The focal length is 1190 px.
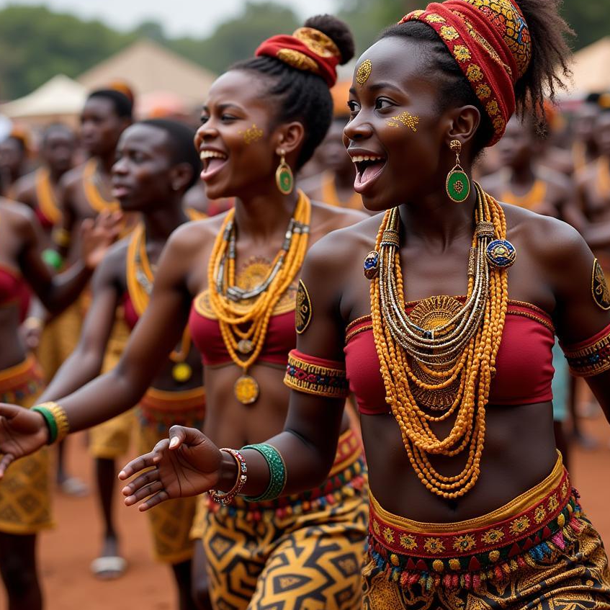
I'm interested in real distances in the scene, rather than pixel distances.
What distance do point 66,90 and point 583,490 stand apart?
21368mm

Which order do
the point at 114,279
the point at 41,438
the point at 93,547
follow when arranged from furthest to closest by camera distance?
the point at 93,547, the point at 114,279, the point at 41,438

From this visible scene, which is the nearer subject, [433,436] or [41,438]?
[433,436]

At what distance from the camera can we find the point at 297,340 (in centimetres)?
340

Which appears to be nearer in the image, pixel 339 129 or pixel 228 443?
pixel 228 443

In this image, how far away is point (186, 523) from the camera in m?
5.40

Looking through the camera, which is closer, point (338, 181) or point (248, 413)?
point (248, 413)

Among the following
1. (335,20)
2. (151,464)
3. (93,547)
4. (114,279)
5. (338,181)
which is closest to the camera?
(151,464)

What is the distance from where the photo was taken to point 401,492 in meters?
3.04

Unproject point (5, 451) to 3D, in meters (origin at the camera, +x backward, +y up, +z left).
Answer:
(-3.70, -0.45, 0.93)

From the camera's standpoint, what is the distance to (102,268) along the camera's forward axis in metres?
5.45

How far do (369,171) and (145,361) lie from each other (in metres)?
1.57

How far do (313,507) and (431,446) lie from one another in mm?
1144

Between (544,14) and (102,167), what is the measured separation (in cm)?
652

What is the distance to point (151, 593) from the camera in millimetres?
7386

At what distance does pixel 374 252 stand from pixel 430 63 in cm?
51

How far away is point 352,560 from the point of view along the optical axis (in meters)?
3.92

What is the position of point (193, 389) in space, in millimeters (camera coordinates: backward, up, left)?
(-5512, -390, 516)

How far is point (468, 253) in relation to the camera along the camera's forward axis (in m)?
3.08

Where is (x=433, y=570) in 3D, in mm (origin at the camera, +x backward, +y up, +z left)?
(-2980, -666, -323)

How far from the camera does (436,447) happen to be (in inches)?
115

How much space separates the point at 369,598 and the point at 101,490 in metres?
4.77

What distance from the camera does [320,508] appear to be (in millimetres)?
3999
